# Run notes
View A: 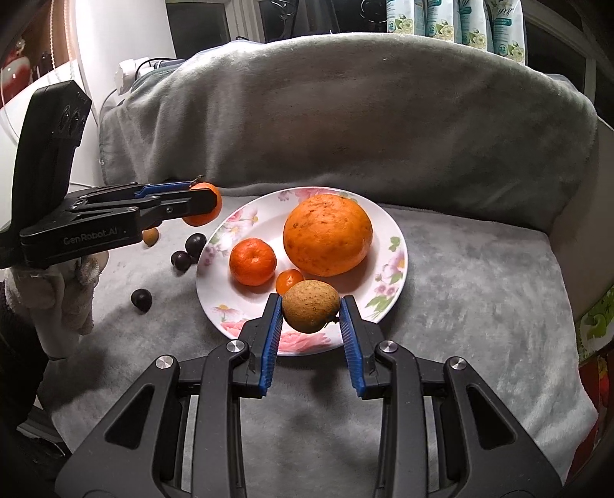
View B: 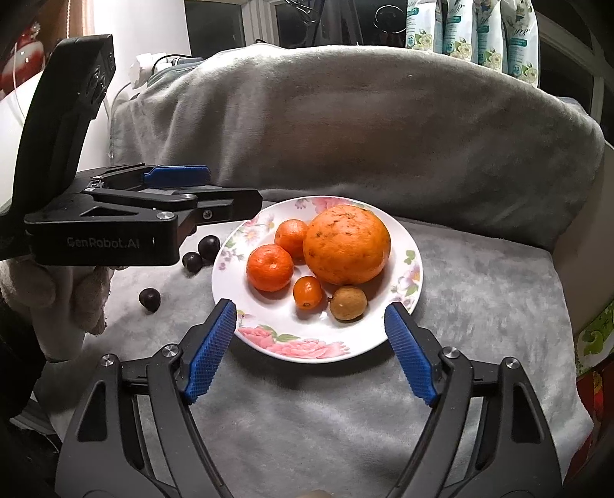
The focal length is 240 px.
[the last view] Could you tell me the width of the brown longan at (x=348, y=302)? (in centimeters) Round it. 3
